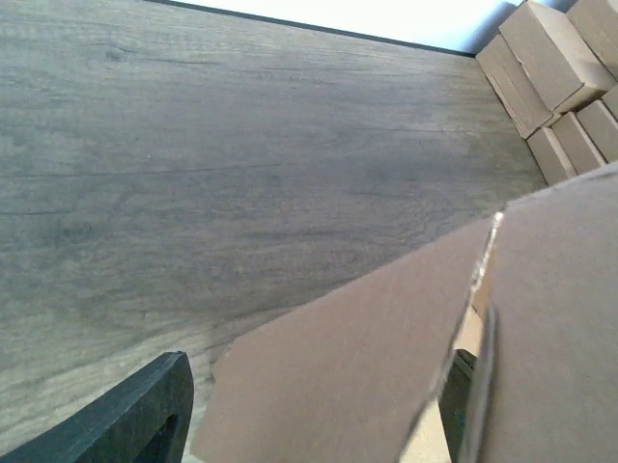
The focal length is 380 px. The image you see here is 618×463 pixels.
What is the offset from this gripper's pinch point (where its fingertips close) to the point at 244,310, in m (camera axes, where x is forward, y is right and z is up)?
(0.196, -0.053, -0.023)

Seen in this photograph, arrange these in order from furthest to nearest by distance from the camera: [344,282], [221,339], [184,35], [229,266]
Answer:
[184,35]
[344,282]
[229,266]
[221,339]

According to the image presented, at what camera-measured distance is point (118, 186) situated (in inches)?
11.74

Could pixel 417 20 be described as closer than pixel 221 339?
No

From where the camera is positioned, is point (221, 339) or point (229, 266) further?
point (229, 266)

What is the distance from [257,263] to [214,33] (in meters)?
0.28

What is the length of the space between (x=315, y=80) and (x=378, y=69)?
0.11 metres

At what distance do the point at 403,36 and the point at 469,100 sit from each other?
150 millimetres

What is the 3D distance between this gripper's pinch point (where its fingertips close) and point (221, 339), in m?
0.20

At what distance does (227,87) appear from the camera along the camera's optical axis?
1.293ft

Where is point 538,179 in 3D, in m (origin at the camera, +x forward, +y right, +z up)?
(0.544, 0.327, 0.080)

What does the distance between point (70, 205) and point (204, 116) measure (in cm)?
14.8

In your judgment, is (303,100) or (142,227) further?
(303,100)

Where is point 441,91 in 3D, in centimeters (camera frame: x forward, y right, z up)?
(55.6, 19.0, 21.3)

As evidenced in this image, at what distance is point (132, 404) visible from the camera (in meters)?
0.07

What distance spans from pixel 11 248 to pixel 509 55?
2.255 ft

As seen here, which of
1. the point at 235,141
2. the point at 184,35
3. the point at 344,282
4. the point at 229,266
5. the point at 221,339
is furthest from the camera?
the point at 184,35

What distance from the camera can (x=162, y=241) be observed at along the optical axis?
0.29 m

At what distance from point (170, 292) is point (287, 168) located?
16.6 cm

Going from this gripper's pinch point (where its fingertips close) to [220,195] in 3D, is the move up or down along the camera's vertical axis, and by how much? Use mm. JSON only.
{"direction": "up", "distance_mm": 69}

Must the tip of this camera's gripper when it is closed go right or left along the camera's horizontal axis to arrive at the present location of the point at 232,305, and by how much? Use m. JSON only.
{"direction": "left", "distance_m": 0.062}

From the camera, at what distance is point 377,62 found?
526mm

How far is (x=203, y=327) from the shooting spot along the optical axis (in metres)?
0.27

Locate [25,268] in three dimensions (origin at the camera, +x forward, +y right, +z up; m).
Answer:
(0.247, -0.190, -0.022)

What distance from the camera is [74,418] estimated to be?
0.06 metres

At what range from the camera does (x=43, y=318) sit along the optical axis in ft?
0.78

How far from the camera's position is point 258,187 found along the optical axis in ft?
1.15
